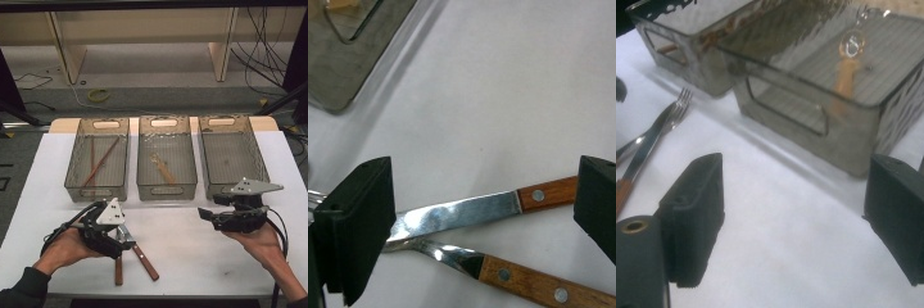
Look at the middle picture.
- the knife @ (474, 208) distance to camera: 148 millimeters
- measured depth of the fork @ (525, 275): 129 millimeters
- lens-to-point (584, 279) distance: 136 millimeters
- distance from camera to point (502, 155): 165 millimeters
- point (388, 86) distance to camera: 194 millimeters
